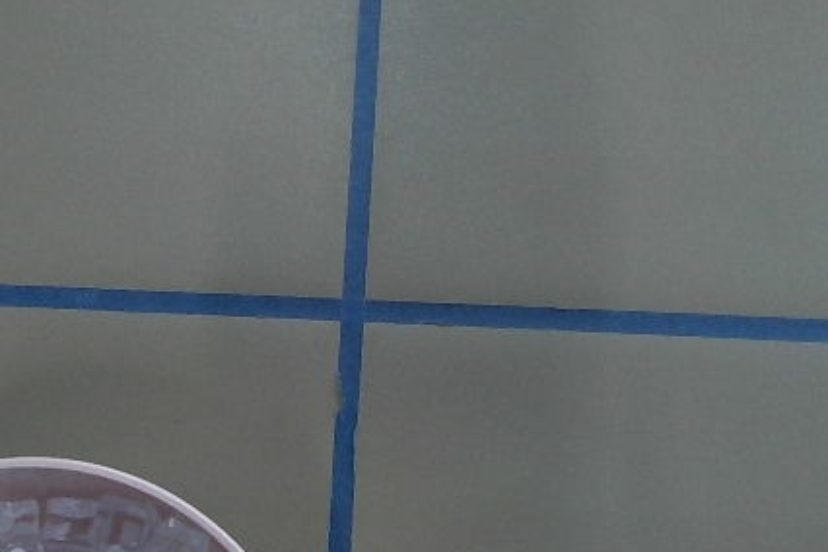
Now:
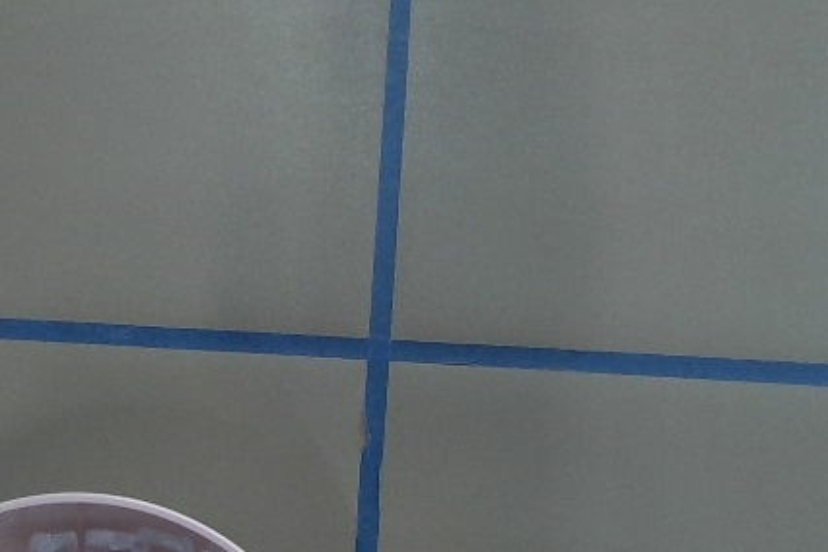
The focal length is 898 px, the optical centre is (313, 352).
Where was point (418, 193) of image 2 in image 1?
[393, 147]
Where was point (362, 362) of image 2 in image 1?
[336, 323]
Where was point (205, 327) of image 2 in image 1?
[173, 289]
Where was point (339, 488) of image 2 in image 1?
[313, 454]
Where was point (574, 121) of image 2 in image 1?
[555, 70]
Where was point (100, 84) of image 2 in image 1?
[62, 38]
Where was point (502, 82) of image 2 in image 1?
[480, 31]
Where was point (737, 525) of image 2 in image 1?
[724, 487]
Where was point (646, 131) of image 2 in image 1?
[629, 80]
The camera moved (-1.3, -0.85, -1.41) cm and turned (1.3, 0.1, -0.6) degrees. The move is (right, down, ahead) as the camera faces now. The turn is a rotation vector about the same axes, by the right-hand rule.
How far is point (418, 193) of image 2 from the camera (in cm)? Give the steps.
Same point in image 1: (393, 147)
Lens distortion: small
Corrected for the turn = (393, 147) rotated by (-1.3, -0.1, 0.6) degrees = (393, 169)
Disparity in x = 393 - 418 = -25 px
Pixels from centre = 393 - 313 = 80 px
Depth = (focal length * move right - pixels from centre * move ahead) / disparity = (898 * (-1.3) - 80 * (-1.41)) / (-25) = (-1167.4 - (-112.8)) / (-25) = -1054.6 / (-25) = 42.2 cm
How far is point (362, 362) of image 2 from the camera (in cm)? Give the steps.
Same point in image 1: (336, 323)
Lens distortion: small
Corrected for the turn = (336, 323) rotated by (-1.3, -0.1, 0.6) degrees = (335, 344)
Disparity in x = 335 - 362 = -27 px
Pixels from centre = 335 - 313 = 22 px
Depth = (focal length * move right - pixels from centre * move ahead) / disparity = (898 * (-1.3) - 22 * (-1.41)) / (-27) = (-1167.4 - (-31.02)) / (-27) = -1136.38 / (-27) = 42.1 cm
